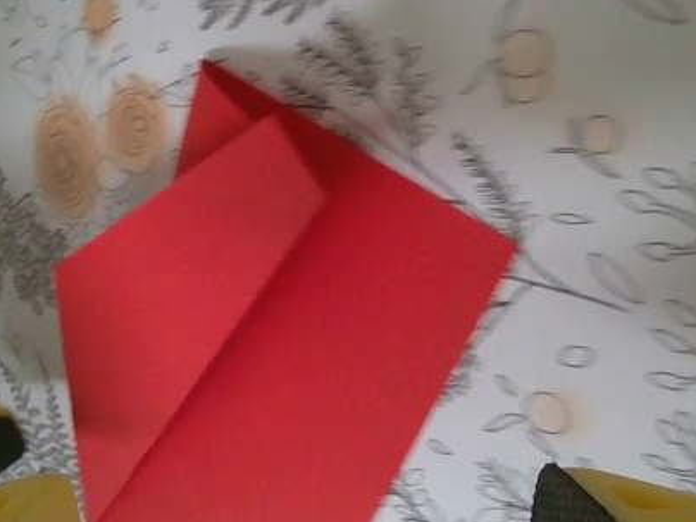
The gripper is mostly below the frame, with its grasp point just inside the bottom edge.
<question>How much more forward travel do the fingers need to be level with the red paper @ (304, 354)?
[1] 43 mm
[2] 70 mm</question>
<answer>[2]</answer>
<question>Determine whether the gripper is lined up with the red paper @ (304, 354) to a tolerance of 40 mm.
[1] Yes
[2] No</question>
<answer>[1]</answer>
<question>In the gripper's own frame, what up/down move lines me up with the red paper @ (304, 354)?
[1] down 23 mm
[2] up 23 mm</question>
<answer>[1]</answer>
